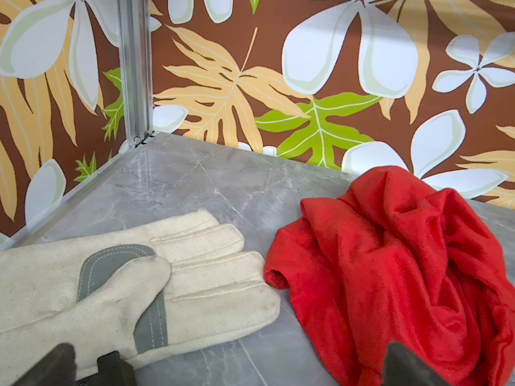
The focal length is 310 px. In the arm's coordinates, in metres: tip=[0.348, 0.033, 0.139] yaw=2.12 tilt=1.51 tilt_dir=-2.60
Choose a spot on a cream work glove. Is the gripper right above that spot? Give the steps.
Cream work glove: pixel (94, 296)
Where the gripper would land: below the picture
Offset right in the picture ≈ -0.091 m
Offset up in the picture ≈ 0.112 m
Picture right, in the arm's axes = (cos(yaw), sin(yaw)) = (cos(2.12), sin(2.12)) = (-0.522, 0.853)
Picture up, in the arm's axes = (-sin(yaw), cos(yaw)) = (-0.853, -0.522)
Move = offset right · picture right + offset up · picture up = -0.091 · (-0.522, 0.853) + 0.112 · (-0.853, -0.522) = (-0.048, -0.136) m
Target = tip + move = (0.348, 0.033) + (-0.048, -0.136) = (0.300, -0.103) m
Length of the move = √((-0.048)² + (-0.136)²) = 0.144 m
Lined up (within 0.02 m)? 0.144 ≥ 0.02, so no
